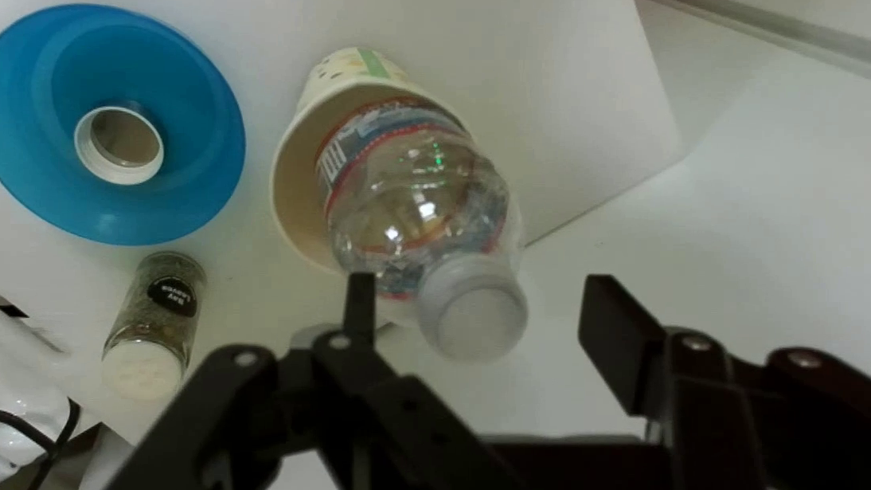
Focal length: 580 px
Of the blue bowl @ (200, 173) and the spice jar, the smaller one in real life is the spice jar.
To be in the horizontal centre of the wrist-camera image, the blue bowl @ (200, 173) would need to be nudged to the right.
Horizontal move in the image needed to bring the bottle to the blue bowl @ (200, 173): left.
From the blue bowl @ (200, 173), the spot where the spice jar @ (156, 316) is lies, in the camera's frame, 0.8 inches left, 3.1 inches down and 0.5 inches back.
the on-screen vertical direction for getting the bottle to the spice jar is down
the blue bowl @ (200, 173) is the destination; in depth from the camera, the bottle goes farther
